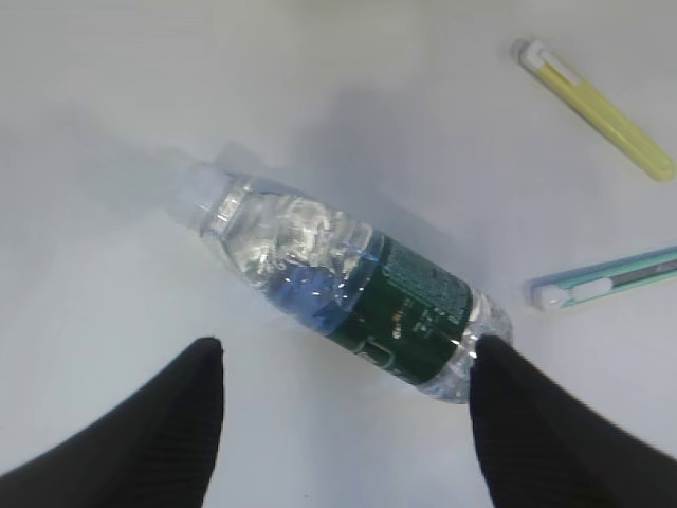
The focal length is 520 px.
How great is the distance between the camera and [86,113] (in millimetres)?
270

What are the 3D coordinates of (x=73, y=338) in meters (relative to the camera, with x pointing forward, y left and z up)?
(0.267, 0.135, -0.052)

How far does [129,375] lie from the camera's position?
0.27m

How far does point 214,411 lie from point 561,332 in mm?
269

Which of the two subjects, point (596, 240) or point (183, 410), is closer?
point (183, 410)

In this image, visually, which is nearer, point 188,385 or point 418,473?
point 188,385

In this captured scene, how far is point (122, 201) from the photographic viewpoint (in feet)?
0.90

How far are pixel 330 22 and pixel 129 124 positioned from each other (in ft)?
0.41

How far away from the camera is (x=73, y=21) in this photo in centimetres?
27.0

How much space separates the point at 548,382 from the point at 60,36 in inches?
11.09

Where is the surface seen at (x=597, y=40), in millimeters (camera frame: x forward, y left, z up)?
(330, -162, 123)

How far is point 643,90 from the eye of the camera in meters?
0.34

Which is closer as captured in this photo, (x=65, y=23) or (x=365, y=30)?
(x=65, y=23)

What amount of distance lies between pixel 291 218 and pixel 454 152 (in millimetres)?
119

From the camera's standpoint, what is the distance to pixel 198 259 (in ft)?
0.92

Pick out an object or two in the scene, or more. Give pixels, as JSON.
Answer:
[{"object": "water bottle", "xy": [345, 297]}]

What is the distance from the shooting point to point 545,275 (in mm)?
321

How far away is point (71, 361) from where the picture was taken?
267 mm
